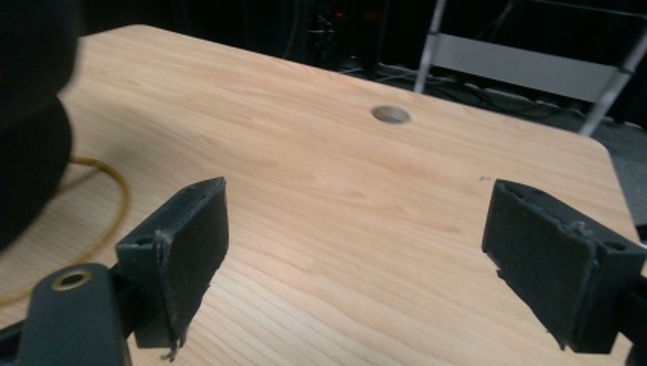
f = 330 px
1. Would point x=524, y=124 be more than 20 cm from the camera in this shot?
yes
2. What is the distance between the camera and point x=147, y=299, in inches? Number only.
2.6
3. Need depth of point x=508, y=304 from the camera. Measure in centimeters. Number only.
22.5
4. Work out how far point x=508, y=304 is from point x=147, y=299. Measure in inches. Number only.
9.2
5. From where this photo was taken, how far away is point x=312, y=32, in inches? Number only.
67.0
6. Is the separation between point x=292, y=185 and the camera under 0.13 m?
no
